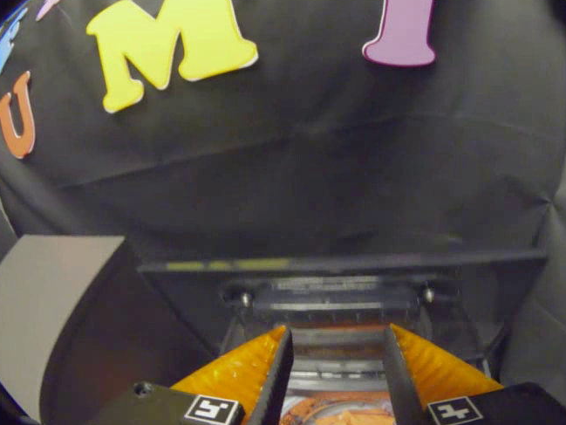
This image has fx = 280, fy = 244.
Range to the point at <476, 392>?
5.9 centimetres.
I'd like the distance from the camera to the point at <480, 99>.
39.4 centimetres.
Is the camera more than 48 centimetres away from the point at <398, 213>? (yes/no)
Yes.
The point at <424, 361> or the point at <333, 105>: which one is nearer the camera?
The point at <424, 361>.
i need the depth for the point at <420, 78>
42.2 centimetres.
